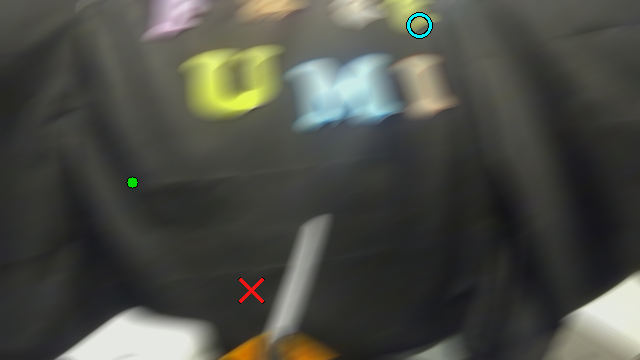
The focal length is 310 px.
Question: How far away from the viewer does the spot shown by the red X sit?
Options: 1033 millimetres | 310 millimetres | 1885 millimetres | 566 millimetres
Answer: 1033 millimetres

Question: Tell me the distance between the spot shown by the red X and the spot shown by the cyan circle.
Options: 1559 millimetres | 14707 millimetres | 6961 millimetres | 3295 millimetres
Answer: 1559 millimetres

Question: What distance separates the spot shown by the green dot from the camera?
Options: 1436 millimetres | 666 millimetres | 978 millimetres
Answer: 978 millimetres

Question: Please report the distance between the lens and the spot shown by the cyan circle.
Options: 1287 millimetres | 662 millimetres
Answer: 1287 millimetres

